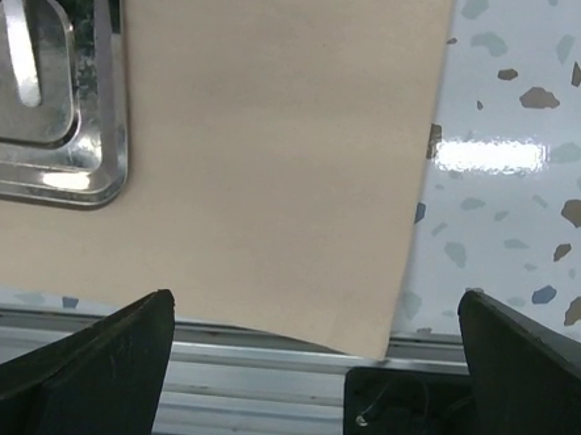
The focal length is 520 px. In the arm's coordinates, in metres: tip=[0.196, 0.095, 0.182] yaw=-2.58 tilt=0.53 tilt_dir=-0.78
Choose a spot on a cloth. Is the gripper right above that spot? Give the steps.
Cloth: pixel (284, 113)
Where the gripper would land: (357, 167)
Error right in the image ~ -0.043 m
Error up in the image ~ 0.031 m
Image right, in the arm's axes = (cos(yaw), sin(yaw)) = (cos(-2.58), sin(-2.58)) = (-0.846, -0.533)
Image up, in the arm's axes = (-sin(yaw), cos(yaw)) = (0.533, -0.846)
Move = error right * image right + error up * image up = -0.043 * (-0.846, -0.533) + 0.031 * (0.533, -0.846) = (0.053, -0.003) m
Goal = tip + move = (0.196, 0.095) + (0.053, -0.003) = (0.249, 0.092) m
Length of the move = sqrt(0.053**2 + (-0.003)**2) = 0.053 m
Lined up (within 0.02 m)? 0.053 >= 0.02, so no
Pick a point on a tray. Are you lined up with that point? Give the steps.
Tray: pixel (116, 164)
Where the gripper would land: (357, 167)
Error right in the image ~ -0.149 m
Error up in the image ~ -0.001 m
Image right, in the arm's axes = (cos(yaw), sin(yaw)) = (cos(-2.58), sin(-2.58)) = (-0.846, -0.533)
Image up, in the arm's axes = (-sin(yaw), cos(yaw)) = (0.533, -0.846)
Move = error right * image right + error up * image up = -0.149 * (-0.846, -0.533) + (-0.001) * (0.533, -0.846) = (0.126, 0.080) m
Goal = tip + move = (0.196, 0.095) + (0.126, 0.080) = (0.322, 0.175) m
Length of the move = sqrt(0.126**2 + 0.080**2) = 0.149 m
Lined up (within 0.02 m)? 0.149 >= 0.02, so no
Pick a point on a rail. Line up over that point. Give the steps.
Rail: pixel (218, 376)
Where the gripper would land: (357, 167)
Error right in the image ~ -0.101 m
Error up in the image ~ -0.163 m
Image right, in the arm's axes = (cos(yaw), sin(yaw)) = (cos(-2.58), sin(-2.58)) = (-0.846, -0.533)
Image up, in the arm's axes = (-sin(yaw), cos(yaw)) = (0.533, -0.846)
Move = error right * image right + error up * image up = -0.101 * (-0.846, -0.533) + (-0.163) * (0.533, -0.846) = (-0.001, 0.192) m
Goal = tip + move = (0.196, 0.095) + (-0.001, 0.192) = (0.195, 0.287) m
Length of the move = sqrt((-0.001)**2 + 0.192**2) = 0.192 m
Lined up to begin with (within 0.02 m)? 0.192 >= 0.02, so no
